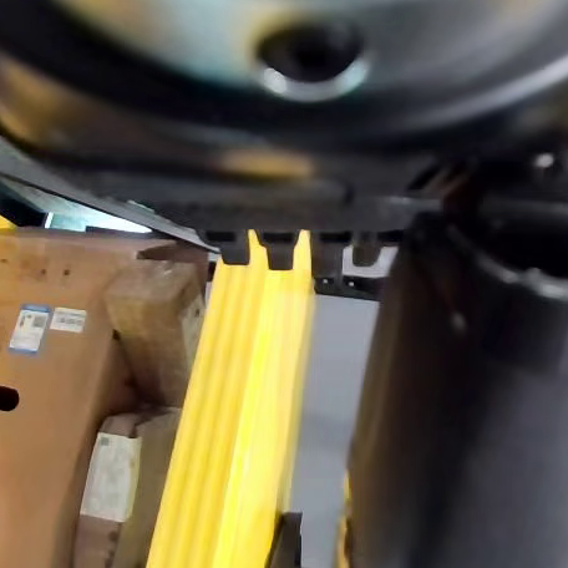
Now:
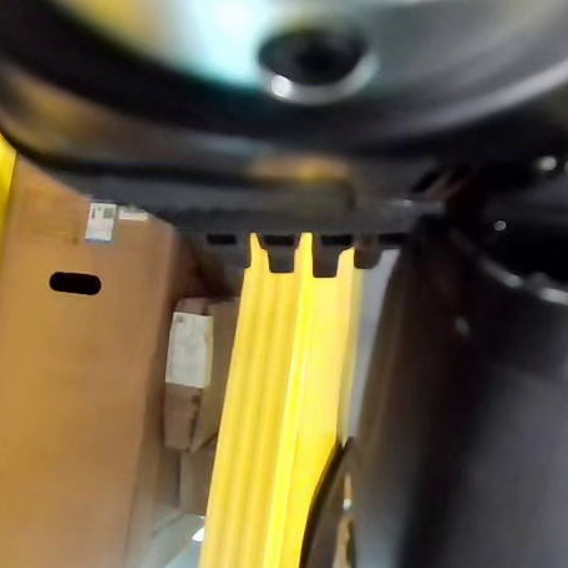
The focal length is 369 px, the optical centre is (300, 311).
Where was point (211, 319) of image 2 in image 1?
[139, 441]
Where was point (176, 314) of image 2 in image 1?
[100, 435]
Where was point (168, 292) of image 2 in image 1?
[96, 407]
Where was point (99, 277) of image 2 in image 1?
[17, 391]
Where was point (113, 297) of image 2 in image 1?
[32, 414]
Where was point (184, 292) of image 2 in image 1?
[114, 406]
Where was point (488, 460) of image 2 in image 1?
on the gripper
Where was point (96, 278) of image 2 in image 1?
[15, 392]
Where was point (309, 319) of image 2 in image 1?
[239, 484]
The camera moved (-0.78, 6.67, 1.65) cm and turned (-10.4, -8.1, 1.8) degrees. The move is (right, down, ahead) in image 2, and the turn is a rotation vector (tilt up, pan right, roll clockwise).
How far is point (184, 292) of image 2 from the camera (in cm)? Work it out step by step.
Match in image 1: (114, 406)
Lens distortion: small
Without the rotation = (114, 406) rotated by (10.4, 8.1, -1.8) degrees = (182, 338)
Shift in y = 338 − 292 = 46 px
Pixels from centre = 338 − 311 = 27 px
Depth = (focal length × move down − pixels from centre × move ahead) / shift = (369 × 6.67 − 27 × 1.65) / 46 = (2461.23 − 44.55) / 46 = 2416.68 / 46 = 52.5 cm
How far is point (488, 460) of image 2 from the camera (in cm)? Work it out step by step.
Match in image 1: it moves with the camera, so can't triangulate
Depth by eye ≈ 4.8 cm
